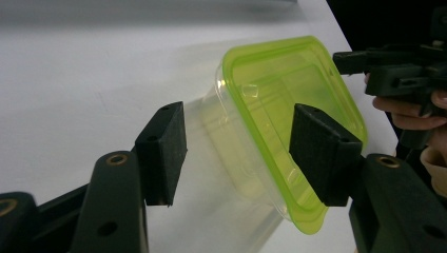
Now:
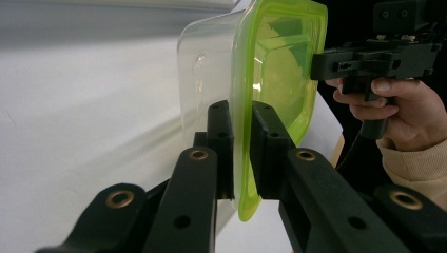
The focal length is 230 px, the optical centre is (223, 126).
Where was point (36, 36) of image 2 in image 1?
[124, 15]
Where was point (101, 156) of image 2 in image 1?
hidden
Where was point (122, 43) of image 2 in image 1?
[199, 28]
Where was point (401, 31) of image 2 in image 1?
out of view
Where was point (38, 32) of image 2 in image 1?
[126, 10]
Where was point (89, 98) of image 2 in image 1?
[169, 85]
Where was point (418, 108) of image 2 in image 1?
out of view
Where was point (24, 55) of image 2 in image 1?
[114, 34]
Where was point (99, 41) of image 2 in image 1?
[179, 24]
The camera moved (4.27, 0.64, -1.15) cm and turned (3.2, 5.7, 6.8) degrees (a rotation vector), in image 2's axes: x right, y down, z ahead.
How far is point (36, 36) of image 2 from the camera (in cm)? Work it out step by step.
Match in image 1: (124, 15)
Lens distortion: small
Without the rotation = (124, 15) rotated by (-3.2, -5.7, -6.8) degrees = (86, 39)
Parallax in x = 86 − 36 = 50 px
Pixels from centre = 86 − 223 = -137 px
Depth = (focal length × move right − pixels from centre × move ahead) / parallax = (230 × 4.27 − (-137) × (-1.15)) / 50 = (982.1 − 157.55) / 50 = 824.55 / 50 = 16.5 cm
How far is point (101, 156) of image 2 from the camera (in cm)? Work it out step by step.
Match in image 1: hidden, so can't triangulate
Estimated depth ≈ 15.4 cm
